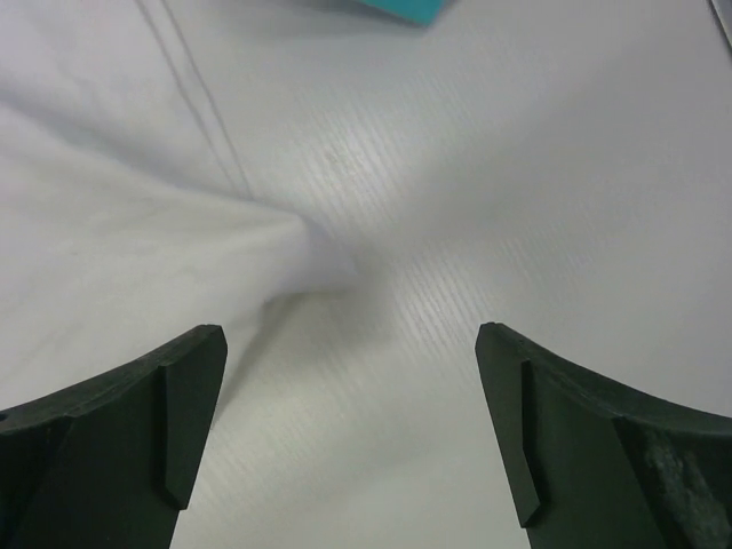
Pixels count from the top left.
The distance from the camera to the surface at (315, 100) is 23.1 centimeters.
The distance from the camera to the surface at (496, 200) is 24.6 centimeters.
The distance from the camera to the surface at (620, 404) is 7.8 centimeters.
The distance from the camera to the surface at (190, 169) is 22.6 centimeters.
